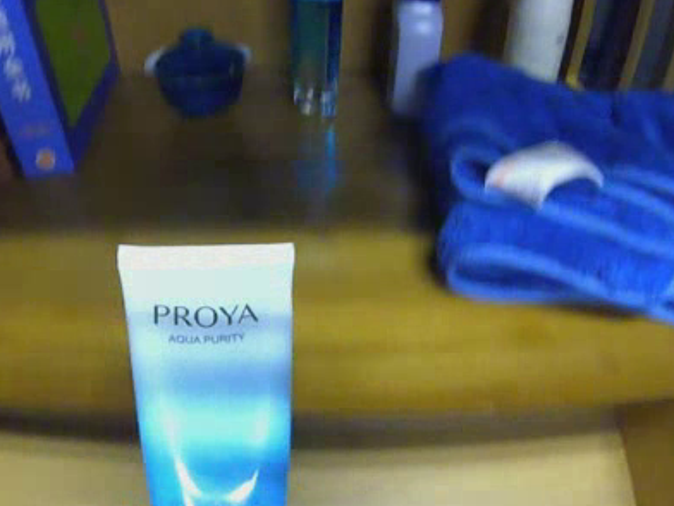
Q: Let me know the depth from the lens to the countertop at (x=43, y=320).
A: 25.2cm.
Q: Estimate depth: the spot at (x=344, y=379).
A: 23.9cm.
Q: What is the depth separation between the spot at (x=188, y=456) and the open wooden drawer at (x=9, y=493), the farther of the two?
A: 15.8cm.
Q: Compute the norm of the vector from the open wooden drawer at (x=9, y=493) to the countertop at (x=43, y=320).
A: 13.8cm.
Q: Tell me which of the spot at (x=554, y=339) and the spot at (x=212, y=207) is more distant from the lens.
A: The spot at (x=212, y=207).
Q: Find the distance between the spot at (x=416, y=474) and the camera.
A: 29.8cm.
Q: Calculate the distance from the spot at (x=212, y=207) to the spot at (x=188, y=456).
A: 23.2cm.
